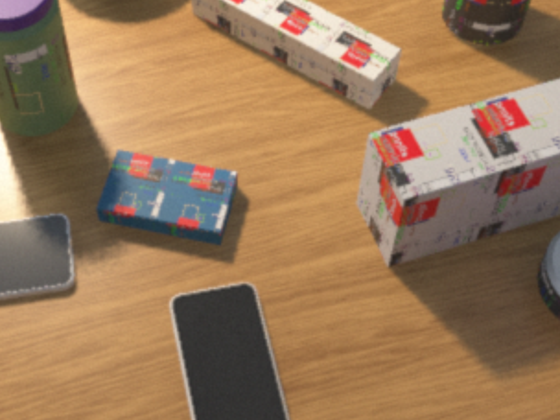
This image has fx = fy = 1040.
Need the camera-distance difference: the surface at (393, 94) minus the surface at (443, 190). I need it in mm.
Answer: By about 168mm.
Depth to the surface at (76, 87), please. I need it in mm.
Answer: It's about 895mm away.
Depth estimate for the surface at (478, 198), please. I need it in mm.
Answer: The depth is 784mm.
What's the distance to the surface at (185, 321) from the camera position in mm?
Answer: Roughly 786mm from the viewpoint.
What's the distance from my viewpoint to the surface at (454, 326) in mm?
Answer: Looks like 802mm.
how far away is the surface at (454, 326) from the surface at (76, 87)
I need it in mm.
Answer: They're about 377mm apart.
Report the point-to-point distance between the surface at (443, 190) and the surface at (393, 94). I need it in mm.
Answer: Somewhere around 190mm.
